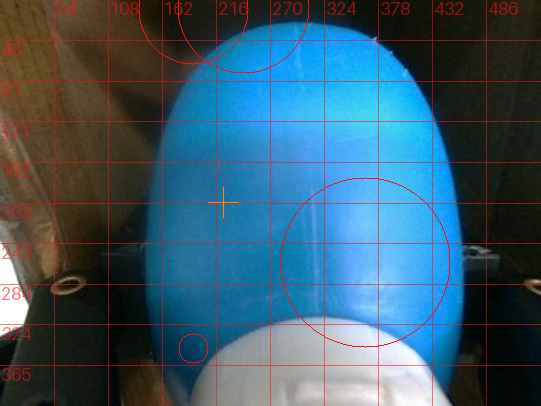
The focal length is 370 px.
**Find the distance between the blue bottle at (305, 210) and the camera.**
64 mm

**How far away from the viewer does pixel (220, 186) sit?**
67 mm

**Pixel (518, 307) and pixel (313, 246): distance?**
39 mm

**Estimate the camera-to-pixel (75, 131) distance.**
72 mm

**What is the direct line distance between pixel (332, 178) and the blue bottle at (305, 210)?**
7 mm

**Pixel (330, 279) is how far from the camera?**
63 mm

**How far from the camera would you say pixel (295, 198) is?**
64 mm

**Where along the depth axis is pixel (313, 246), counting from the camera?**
63 mm

